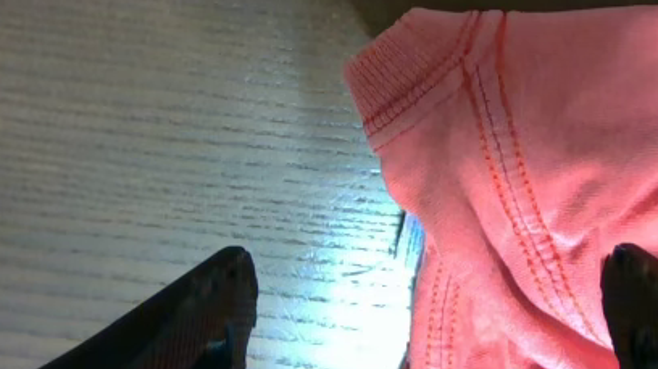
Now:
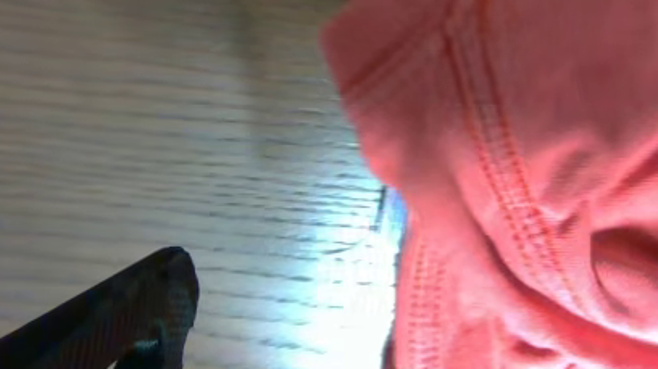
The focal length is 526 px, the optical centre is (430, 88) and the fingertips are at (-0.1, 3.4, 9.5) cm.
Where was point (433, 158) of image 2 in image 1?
[451, 186]
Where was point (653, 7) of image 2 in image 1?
out of view
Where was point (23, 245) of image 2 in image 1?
[53, 262]
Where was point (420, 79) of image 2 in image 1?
[441, 112]
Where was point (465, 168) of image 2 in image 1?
[481, 195]
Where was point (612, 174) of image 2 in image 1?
[621, 203]
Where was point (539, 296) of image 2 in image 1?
[551, 320]
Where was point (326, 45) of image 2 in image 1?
[351, 80]
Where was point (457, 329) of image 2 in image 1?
[471, 352]
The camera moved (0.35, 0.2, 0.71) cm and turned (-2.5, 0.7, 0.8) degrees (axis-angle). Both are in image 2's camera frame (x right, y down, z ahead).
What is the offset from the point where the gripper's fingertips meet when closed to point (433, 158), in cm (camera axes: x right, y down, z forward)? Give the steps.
In image 1: (451, 186)
Lens distortion: small
With the camera's turn undone = (451, 186) rotated by (2.5, -0.7, -0.8) degrees = (446, 162)
Disparity in x = 446 - 433 = 13 px
Pixels from centre = 446 - 430 = 16 px
Depth = (focal length * move right - pixels from centre * move ahead) / disparity = (526 * 0.35 - 16 * 0.71) / 13 = (184.1 - 11.36) / 13 = 172.74 / 13 = 13.3 cm
Right of the camera = (x - centre x) * depth / focal length = (433 - 430) * 13.3 / 526 = 0.1 cm
Down from the camera = (y - centre y) * depth / focal length = (158 - 88) * 13.3 / 526 = 1.8 cm
From the fingertips = (right, down, depth) - fingertips = (0.1, 1.8, 13.3) - (-0.1, 3.4, 9.5) = (0.2, -1.6, 3.8) cm
Would closing now pinch that exact spot? no
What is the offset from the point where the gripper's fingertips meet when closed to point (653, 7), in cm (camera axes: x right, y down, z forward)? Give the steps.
In image 1: out of view, so can't triangulate
Depth by eye: about 14.0 cm
Right of the camera = (x - centre x) * depth / focal length = (653 - 430) * 14.0 / 526 = 5.9 cm
Down from the camera = (y - centre y) * depth / focal length = (7 - 88) * 14.0 / 526 = -2.2 cm
From the fingertips = (right, down, depth) - fingertips = (5.9, -2.2, 14.0) - (-0.1, 3.4, 9.5) = (6.0, -5.6, 4.5) cm
Would closing now pinch that exact spot? no
